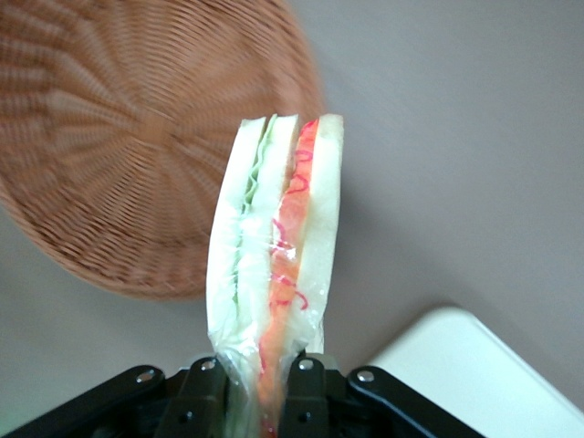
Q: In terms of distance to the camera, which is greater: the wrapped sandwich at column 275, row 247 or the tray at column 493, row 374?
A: the tray
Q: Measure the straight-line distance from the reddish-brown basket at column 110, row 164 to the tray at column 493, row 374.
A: 42.3 cm
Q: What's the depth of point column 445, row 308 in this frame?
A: 33.9 cm
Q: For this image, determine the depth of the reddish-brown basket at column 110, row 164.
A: 32.9 cm
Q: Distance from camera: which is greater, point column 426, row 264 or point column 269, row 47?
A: point column 426, row 264
